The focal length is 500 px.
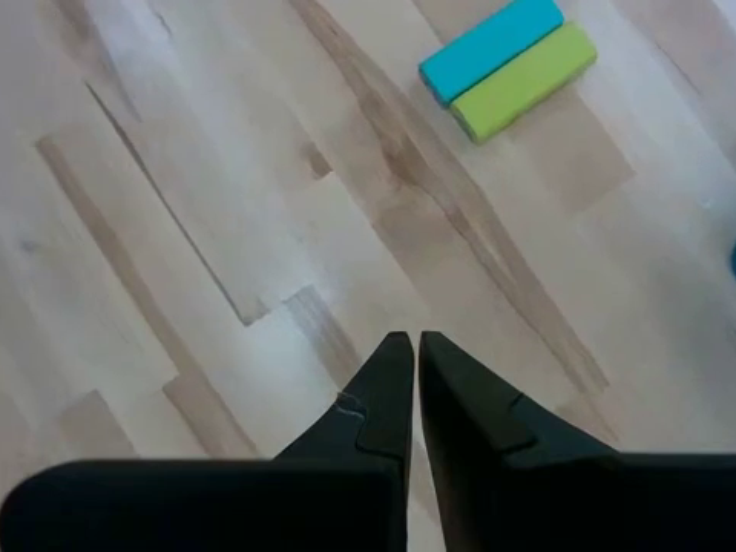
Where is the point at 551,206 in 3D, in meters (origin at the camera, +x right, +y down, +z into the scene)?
(0.098, -0.037, 0.263)

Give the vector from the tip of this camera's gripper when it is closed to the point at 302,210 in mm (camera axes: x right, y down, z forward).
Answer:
(-48, -53, 162)

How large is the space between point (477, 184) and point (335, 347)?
0.116m

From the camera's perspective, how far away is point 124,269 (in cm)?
27.7

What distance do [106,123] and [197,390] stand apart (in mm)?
157

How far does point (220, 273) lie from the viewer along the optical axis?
27.3 centimetres

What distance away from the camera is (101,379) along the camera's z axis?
0.277 m

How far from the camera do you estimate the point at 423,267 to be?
26.7 centimetres

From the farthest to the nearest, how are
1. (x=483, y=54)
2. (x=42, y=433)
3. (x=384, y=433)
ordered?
(x=42, y=433), (x=483, y=54), (x=384, y=433)

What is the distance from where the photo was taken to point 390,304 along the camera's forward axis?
0.267 meters

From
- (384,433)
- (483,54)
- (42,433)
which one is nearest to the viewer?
(384,433)

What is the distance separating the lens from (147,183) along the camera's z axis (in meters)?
0.277

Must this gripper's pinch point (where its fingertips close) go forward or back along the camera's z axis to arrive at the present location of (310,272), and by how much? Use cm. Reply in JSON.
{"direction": "forward", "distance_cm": 16.1}

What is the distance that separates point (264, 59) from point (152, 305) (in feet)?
0.491

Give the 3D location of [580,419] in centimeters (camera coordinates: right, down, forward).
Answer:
(11.1, 7.5, 25.9)

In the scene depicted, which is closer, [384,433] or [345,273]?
[384,433]

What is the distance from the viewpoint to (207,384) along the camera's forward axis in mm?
273

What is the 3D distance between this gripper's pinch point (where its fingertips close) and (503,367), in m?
0.167

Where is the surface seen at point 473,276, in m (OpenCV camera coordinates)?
(0.056, 0.000, 0.265)

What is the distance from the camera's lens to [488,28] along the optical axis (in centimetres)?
25.4

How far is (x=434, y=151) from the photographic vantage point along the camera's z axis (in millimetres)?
268

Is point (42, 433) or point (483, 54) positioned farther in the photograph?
point (42, 433)

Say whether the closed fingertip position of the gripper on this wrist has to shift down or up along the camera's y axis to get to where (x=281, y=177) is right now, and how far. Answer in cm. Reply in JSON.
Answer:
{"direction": "up", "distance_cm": 7.2}

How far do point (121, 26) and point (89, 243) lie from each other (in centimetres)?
12.4

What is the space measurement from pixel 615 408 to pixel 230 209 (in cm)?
23.1

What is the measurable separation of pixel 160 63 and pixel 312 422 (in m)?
0.216
